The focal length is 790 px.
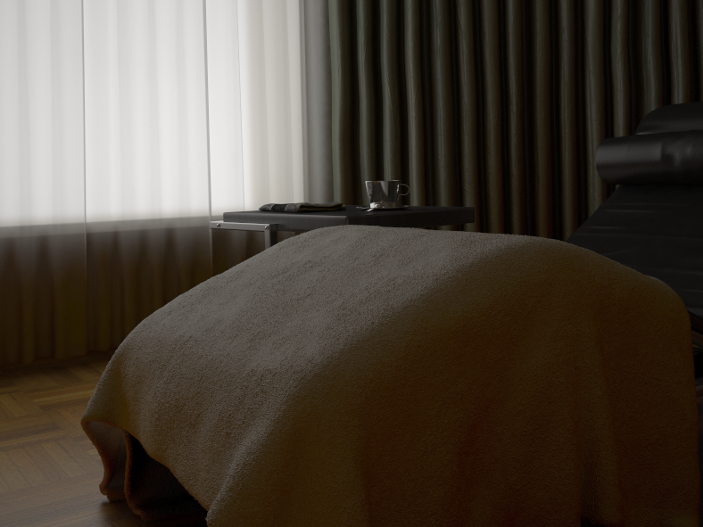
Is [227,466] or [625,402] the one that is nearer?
[227,466]

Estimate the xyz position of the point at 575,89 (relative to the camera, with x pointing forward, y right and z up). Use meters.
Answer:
(2.97, 0.85, 0.66)

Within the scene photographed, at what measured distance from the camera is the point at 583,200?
3078mm

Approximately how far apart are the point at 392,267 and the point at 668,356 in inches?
19.8

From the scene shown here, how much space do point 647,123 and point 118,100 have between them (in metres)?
1.70

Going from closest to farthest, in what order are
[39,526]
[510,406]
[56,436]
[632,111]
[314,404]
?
[314,404] → [510,406] → [39,526] → [56,436] → [632,111]

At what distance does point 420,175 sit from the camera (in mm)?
2990

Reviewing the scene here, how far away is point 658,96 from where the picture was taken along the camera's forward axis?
9.36ft

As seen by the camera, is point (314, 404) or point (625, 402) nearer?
point (314, 404)

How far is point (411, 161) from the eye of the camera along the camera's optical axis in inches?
118

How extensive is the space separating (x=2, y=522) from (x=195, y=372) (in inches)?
22.8

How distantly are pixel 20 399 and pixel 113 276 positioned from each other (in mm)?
581

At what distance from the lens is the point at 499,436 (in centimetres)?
116

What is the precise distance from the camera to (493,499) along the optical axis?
3.83ft

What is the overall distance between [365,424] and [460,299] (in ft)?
0.74

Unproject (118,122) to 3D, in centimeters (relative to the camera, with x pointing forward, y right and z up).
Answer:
(266, -81, 49)

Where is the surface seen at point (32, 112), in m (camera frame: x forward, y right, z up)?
(2.49, -1.04, 0.49)

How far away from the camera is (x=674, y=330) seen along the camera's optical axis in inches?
54.2

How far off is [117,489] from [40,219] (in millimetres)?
1291

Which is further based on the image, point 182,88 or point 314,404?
point 182,88

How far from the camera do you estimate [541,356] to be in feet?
3.86

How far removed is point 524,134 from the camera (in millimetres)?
3057

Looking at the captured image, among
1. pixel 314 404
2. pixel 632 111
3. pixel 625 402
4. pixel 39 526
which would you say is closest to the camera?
pixel 314 404
